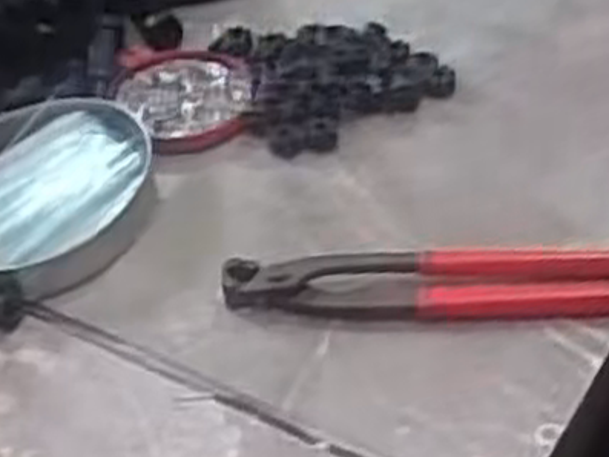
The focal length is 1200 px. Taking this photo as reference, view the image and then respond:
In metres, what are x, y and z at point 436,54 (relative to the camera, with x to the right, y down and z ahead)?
(0.075, -0.099, 0.690)

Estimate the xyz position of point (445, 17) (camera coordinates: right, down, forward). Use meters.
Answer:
(0.084, -0.125, 0.719)

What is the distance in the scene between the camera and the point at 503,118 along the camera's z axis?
0.661 m

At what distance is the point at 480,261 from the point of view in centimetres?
56.3

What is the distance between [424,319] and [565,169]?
13.7 cm

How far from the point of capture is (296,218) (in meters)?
0.622

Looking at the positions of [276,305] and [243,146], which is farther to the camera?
[243,146]

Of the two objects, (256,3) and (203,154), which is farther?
(256,3)

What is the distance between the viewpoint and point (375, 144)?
641mm

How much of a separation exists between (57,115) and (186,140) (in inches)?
2.81

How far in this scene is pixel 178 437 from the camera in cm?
51.4

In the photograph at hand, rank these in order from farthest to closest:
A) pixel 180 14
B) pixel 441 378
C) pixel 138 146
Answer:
pixel 180 14 > pixel 138 146 > pixel 441 378

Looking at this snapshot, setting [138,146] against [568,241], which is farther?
[138,146]

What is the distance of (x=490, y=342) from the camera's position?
1.765 feet

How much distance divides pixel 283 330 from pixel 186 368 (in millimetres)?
48

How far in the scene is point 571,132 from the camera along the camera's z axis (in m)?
0.646

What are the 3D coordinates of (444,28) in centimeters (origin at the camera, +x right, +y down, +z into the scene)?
(8.2, -11.8, 71.2)

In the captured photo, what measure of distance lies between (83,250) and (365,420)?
0.166 m

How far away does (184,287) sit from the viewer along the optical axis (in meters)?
0.583

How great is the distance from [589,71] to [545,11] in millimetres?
61

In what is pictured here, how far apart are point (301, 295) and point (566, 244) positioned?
12.9cm

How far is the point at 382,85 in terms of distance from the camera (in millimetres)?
669

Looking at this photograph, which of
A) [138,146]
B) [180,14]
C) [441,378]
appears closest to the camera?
[441,378]
